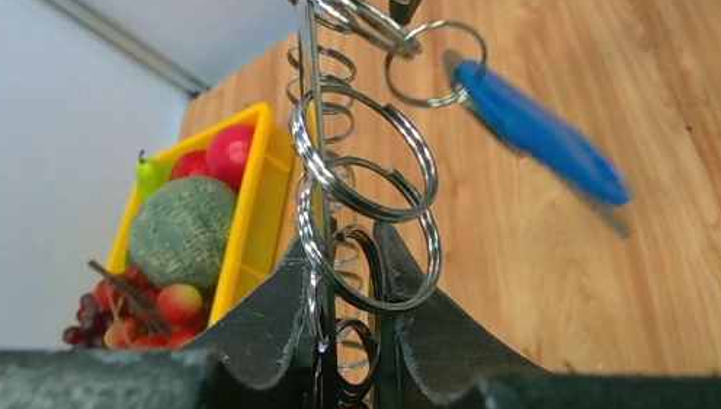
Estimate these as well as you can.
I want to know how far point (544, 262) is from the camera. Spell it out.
Forty-four centimetres.
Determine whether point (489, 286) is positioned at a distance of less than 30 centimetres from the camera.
No.
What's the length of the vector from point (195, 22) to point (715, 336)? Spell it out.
Seventy-eight centimetres.
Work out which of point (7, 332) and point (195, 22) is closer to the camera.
Point (7, 332).
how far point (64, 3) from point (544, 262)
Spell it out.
Seventy-five centimetres.
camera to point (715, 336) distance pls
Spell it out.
Thirty-five centimetres.
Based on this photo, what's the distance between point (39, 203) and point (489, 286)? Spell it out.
Fifty-seven centimetres.
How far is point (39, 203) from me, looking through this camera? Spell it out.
Seventy-five centimetres.
